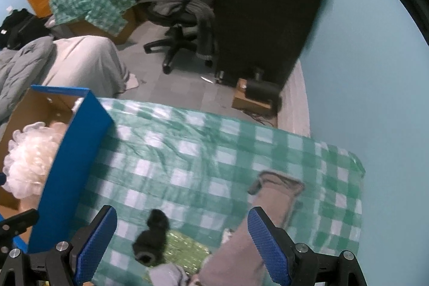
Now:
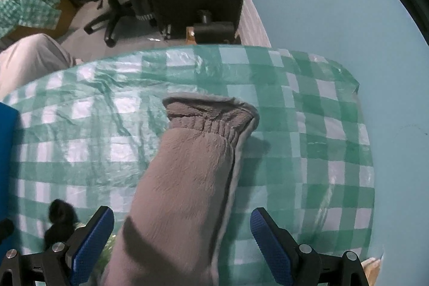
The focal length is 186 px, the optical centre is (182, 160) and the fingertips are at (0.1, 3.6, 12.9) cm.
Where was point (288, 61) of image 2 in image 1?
[324, 152]
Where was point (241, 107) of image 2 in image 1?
[300, 185]
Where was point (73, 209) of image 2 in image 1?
[167, 219]
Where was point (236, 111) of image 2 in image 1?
[298, 186]
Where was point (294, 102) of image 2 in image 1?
[322, 180]
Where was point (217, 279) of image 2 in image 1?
[262, 281]
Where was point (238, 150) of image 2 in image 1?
[292, 206]
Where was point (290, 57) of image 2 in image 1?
[326, 150]
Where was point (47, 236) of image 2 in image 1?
[141, 236]
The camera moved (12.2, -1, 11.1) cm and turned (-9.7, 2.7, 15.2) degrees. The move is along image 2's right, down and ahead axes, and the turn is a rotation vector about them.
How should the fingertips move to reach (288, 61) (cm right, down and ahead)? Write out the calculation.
Same point in image 1: (324, 152)
Lens distortion: too large to triangulate
Depth by eye ≈ 19.9 cm
Right of the camera ≈ 14.8 cm
Down from the camera ≈ -13.7 cm
From the fingertips = (right, down, depth) - fingertips = (14.8, -13.7, 19.9) - (0.1, 3.6, 12.9) = (14.7, -17.3, 7.0) cm
Between the fingers? no
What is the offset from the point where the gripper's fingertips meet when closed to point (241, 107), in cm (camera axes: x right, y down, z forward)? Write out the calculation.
Same point in image 1: (300, 185)
Lens distortion: too large to triangulate
Depth by eye ≈ 13.9 cm
Right of the camera ≈ 4.7 cm
Down from the camera ≈ -4.2 cm
From the fingertips = (right, down, depth) - fingertips = (4.7, -4.2, 13.9) - (0.1, 3.6, 12.9) = (4.6, -7.8, 1.0) cm
Between the fingers? no
